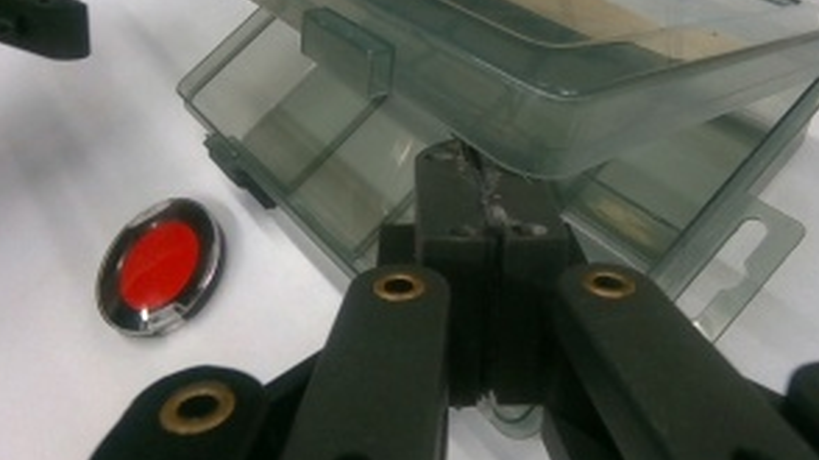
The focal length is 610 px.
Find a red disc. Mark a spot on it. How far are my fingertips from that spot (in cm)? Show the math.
Where the fingertips would meet: pixel (470, 253), depth ≈ 11.2 cm
Red disc: pixel (160, 269), depth ≈ 25.3 cm
Forward = object depth - fingertip depth = 25.3 - 11.2 = 14.1 cm
Right of the fingertips ≈ -11.8 cm
Down from the fingertips ≈ 1.7 cm
Straight-line distance = √(forward² + right² + down²) = √(14.1² + (-11.8)² + 1.7²) = 18.5 cm
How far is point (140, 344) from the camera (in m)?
0.247
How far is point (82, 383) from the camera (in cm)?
24.9
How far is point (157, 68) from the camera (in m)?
0.337
